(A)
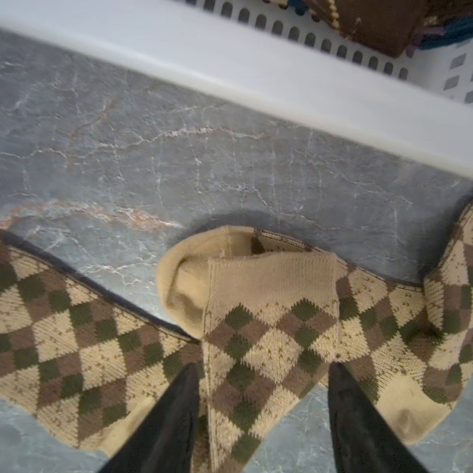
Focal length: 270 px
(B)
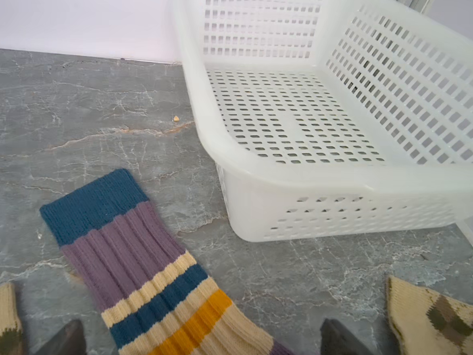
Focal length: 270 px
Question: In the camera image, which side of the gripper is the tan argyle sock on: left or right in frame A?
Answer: left

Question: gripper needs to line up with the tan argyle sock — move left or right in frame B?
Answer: right

